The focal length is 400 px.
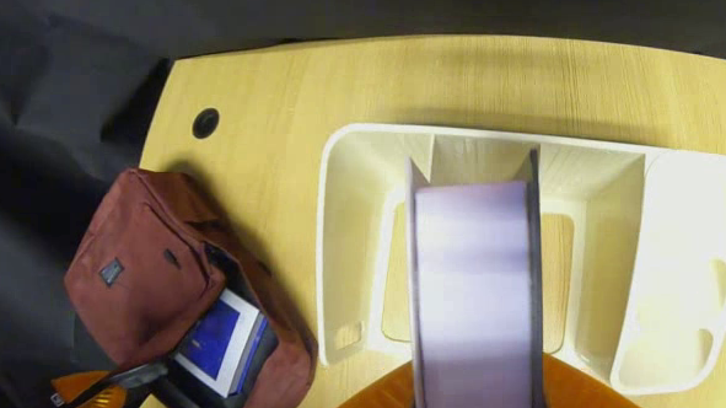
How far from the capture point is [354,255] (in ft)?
1.31

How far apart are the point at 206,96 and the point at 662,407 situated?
82.2 centimetres

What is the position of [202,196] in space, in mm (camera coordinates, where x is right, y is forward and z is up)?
(-233, 538, 11)

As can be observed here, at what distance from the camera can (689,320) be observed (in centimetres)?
21.7

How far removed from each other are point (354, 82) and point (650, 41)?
15.93 inches

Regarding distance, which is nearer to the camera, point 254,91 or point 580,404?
point 580,404

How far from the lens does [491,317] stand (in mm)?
105

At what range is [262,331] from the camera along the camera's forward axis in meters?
0.44

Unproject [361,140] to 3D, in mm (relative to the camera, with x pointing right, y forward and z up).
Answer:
(-2, 318, 57)

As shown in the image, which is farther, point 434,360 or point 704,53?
point 704,53

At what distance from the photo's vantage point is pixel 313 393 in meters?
0.46

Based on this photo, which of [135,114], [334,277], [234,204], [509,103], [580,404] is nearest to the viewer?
[580,404]

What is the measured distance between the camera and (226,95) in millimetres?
588

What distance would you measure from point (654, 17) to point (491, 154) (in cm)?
26.8

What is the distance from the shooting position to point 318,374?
453 millimetres

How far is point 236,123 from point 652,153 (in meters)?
0.53

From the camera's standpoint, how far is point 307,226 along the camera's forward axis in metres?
0.49

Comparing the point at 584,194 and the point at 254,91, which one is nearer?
the point at 584,194

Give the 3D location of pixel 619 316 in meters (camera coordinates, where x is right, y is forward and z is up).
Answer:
(0.196, 0.254, -0.105)

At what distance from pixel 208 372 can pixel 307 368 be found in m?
0.15

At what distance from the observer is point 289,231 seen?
19.69 inches

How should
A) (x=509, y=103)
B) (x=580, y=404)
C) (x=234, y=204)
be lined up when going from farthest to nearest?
(x=234, y=204), (x=509, y=103), (x=580, y=404)

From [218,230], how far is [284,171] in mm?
124
